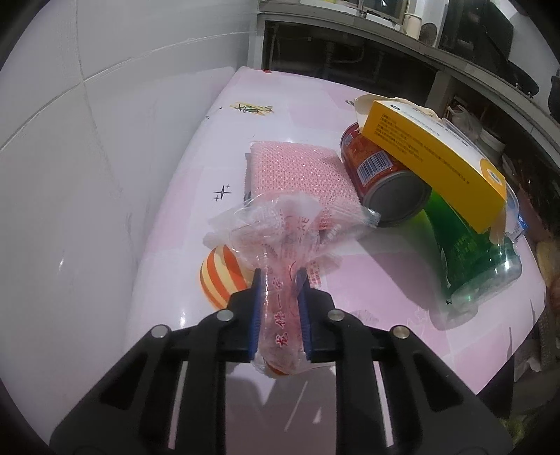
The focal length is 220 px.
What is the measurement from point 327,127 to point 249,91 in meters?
0.190

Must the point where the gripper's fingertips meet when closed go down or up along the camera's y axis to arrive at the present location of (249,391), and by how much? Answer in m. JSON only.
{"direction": "down", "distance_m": 0.060}

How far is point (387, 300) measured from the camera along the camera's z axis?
13.5 centimetres

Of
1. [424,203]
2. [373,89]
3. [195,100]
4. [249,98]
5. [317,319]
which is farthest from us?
[373,89]

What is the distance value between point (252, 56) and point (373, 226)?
1156 mm

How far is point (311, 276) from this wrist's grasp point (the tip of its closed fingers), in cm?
2.4

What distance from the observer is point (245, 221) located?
12.3 centimetres

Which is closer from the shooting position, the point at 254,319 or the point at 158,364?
the point at 158,364

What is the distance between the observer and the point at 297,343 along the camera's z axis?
0.098 m

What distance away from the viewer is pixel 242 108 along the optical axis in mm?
299

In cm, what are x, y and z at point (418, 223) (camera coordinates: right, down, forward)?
(13.9, 0.0, 18.8)

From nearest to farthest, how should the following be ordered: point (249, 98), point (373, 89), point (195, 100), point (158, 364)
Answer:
point (158, 364) < point (195, 100) < point (249, 98) < point (373, 89)

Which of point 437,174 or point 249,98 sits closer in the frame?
point 437,174

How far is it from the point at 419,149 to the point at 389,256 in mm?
88

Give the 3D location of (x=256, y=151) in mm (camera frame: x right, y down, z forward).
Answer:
(-22, -59, 173)

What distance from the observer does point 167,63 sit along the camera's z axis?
0.164m

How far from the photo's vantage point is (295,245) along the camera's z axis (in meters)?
0.125

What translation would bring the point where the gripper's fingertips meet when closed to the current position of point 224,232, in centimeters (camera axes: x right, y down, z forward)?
(-4.0, -2.8, 1.5)

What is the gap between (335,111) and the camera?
1.105ft

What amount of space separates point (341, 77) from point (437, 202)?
1.453 meters

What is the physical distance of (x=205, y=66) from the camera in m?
0.285

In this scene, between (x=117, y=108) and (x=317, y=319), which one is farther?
(x=117, y=108)

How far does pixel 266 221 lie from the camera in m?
0.125

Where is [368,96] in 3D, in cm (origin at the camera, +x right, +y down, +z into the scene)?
(6.5, -9.5, 13.2)

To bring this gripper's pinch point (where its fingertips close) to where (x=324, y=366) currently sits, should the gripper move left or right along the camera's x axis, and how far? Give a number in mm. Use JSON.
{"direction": "right", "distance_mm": 26}

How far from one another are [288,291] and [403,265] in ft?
0.352

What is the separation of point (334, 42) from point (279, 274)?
59.80 inches
